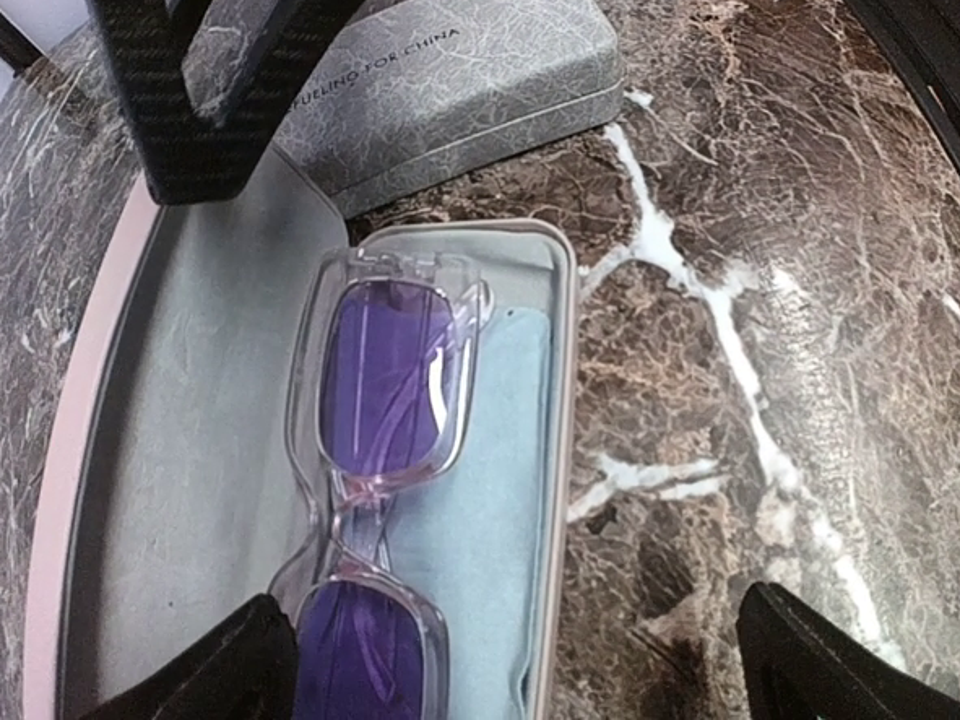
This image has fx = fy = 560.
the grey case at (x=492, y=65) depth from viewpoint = 151 mm
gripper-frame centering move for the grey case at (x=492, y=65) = 7 mm to the left; 97 mm up
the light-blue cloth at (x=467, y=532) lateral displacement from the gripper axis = 12 mm to the left
